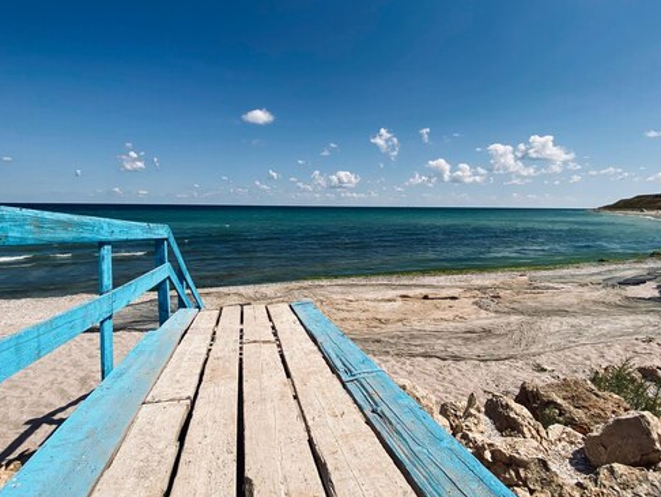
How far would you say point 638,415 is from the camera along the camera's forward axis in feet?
11.1

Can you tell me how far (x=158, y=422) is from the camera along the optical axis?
6.52 feet

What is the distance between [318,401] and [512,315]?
10869 millimetres

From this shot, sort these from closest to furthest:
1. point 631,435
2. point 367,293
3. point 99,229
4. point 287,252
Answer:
1. point 99,229
2. point 631,435
3. point 367,293
4. point 287,252

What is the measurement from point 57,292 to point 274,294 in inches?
349

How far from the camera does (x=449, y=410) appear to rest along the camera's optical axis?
454 cm

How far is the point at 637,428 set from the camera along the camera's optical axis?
3.36 metres

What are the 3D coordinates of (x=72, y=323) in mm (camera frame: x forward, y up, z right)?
(2235, -429, -1486)

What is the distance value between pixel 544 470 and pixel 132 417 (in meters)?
2.89

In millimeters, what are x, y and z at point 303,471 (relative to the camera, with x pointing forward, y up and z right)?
(1635, -911, -110)

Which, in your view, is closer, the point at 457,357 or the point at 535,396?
the point at 535,396

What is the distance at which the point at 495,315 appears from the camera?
1167 cm

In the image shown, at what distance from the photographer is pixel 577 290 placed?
1488cm

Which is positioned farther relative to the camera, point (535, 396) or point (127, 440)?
point (535, 396)

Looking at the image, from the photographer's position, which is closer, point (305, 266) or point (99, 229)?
point (99, 229)

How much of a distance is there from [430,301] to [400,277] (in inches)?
210

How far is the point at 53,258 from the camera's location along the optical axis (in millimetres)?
24135

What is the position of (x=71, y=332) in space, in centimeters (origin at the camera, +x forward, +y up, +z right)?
(223, -48, -149)

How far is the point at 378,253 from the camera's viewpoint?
89.9ft

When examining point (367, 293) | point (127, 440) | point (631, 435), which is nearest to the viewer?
point (127, 440)

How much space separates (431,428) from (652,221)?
93.8 m

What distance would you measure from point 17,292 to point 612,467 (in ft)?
63.9

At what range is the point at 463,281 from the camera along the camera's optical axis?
1740 centimetres
